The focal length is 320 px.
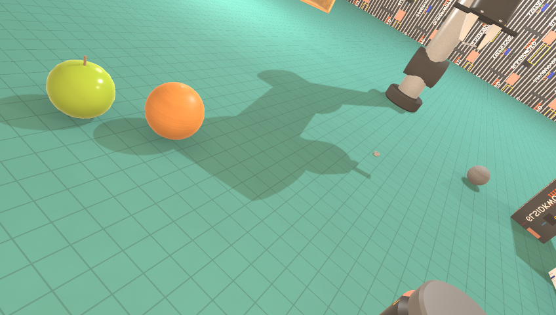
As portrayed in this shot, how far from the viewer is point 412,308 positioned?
0.663 ft

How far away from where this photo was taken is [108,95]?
13.31 inches

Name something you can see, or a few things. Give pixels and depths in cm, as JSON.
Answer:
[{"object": "ball", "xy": [174, 111], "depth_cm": 34.4}]

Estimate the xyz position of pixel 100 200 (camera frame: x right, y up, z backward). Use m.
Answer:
(-0.156, -0.038, -0.283)

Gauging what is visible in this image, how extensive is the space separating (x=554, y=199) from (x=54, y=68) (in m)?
0.798

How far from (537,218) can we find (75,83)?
2.552 feet

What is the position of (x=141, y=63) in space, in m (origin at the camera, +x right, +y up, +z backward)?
(-0.211, 0.145, -0.496)

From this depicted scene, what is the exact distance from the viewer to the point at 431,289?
0.210 metres

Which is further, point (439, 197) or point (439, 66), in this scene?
point (439, 66)

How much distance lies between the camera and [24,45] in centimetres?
40.8

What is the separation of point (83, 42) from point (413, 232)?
553 mm

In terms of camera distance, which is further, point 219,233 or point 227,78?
point 227,78

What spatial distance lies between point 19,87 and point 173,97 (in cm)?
16.8

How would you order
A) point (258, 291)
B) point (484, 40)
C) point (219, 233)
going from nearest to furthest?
point (258, 291) → point (219, 233) → point (484, 40)

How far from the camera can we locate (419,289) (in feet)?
0.685

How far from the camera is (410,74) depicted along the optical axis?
0.902 metres

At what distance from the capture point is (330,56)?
104.4 cm

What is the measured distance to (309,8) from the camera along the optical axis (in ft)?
5.416
